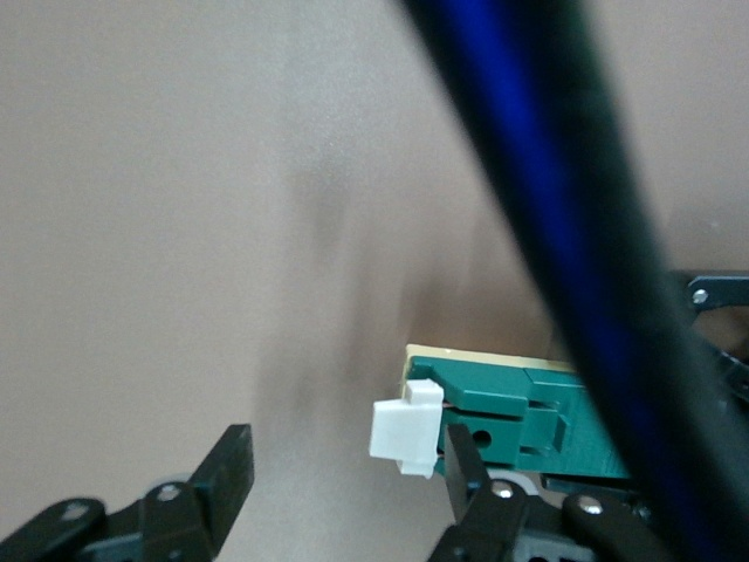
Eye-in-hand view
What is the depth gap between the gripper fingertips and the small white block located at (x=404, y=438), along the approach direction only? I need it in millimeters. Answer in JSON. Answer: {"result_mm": 13}
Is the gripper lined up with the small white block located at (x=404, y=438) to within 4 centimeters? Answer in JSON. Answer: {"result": true}
